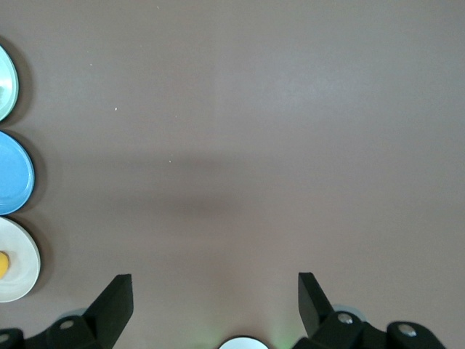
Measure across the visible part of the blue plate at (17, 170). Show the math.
Actual size ≈ 15.7 cm
Edge pixels: (17, 142), (17, 209)
Apparent size = 209 - 142 = 67 px
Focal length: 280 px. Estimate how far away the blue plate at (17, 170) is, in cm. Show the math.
Distance = focal length · actual size / apparent size = 280 · 15.7 / 67 = 65.6 cm
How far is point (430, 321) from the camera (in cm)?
65.1
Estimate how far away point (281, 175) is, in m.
0.605
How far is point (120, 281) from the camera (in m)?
0.138
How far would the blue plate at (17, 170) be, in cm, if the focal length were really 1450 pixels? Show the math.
Distance = focal length · actual size / apparent size = 1450 · 15.7 / 67 = 339.8 cm
